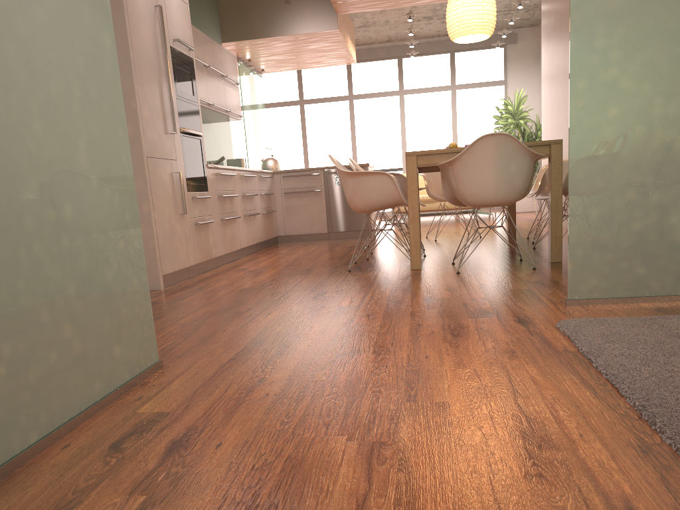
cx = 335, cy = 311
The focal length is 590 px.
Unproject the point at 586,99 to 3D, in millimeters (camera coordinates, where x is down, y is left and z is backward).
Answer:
(-892, -1053, -2459)

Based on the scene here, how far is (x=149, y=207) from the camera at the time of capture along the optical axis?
3.97 m

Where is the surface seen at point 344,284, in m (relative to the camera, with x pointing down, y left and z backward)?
(-0.17, -0.05, -3.72)

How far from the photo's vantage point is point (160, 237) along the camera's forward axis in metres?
4.10

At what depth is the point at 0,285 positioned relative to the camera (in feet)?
4.39

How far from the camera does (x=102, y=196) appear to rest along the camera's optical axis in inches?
70.3

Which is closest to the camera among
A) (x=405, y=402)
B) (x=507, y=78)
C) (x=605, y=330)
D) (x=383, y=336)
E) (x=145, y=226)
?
(x=405, y=402)

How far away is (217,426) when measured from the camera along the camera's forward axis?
1524 mm

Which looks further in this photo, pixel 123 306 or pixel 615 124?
pixel 615 124

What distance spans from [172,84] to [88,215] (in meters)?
3.10

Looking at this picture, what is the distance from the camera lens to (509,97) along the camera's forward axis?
10935mm

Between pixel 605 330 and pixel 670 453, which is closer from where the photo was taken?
pixel 670 453

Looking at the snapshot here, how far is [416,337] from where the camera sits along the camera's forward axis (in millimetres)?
2278

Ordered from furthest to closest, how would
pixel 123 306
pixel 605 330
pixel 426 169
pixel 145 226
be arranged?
1. pixel 426 169
2. pixel 145 226
3. pixel 605 330
4. pixel 123 306

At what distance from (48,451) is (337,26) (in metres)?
7.30

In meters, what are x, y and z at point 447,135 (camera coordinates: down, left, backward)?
(-3.53, -2.25, -11.76)

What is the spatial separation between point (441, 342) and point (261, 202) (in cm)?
493

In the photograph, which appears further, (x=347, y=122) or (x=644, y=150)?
(x=347, y=122)

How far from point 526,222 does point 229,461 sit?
7.42m

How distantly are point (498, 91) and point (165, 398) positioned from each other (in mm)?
11324

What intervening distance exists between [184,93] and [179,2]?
0.71 m

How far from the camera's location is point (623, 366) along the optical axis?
1.70 m

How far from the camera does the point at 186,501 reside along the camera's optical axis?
1154 millimetres
